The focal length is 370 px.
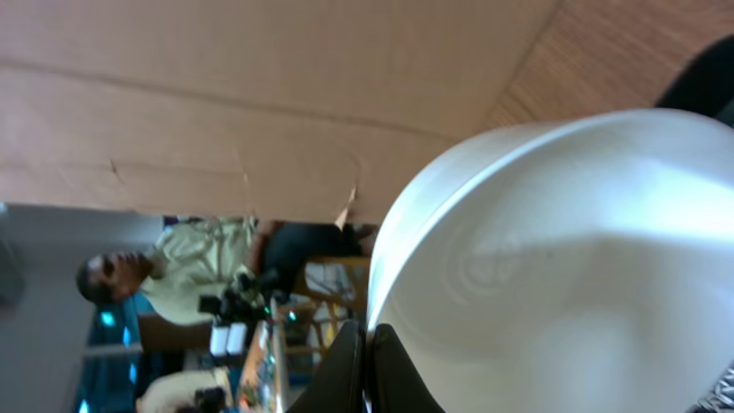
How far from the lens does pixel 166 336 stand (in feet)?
9.109

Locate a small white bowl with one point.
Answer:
(551, 252)

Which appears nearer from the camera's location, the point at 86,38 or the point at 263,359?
the point at 86,38

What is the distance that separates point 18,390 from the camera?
8.736 ft

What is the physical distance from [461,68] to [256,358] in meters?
1.477

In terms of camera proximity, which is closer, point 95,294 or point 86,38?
point 86,38

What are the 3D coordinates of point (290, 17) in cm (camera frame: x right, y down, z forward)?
(-5.8, -14.1, 27.6)

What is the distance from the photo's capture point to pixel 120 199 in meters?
0.349

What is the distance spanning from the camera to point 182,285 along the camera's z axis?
4.665 feet

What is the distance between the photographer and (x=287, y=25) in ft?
0.916

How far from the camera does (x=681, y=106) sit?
21.9cm

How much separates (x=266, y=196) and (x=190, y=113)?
115 millimetres

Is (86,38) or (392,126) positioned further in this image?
(392,126)

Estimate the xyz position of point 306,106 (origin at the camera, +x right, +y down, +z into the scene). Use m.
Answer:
(-0.054, -0.090, 0.330)

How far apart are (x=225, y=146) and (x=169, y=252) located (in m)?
1.363

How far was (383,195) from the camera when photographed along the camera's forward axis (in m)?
0.445

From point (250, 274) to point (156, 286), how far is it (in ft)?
1.177

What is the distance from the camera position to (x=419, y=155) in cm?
40.9
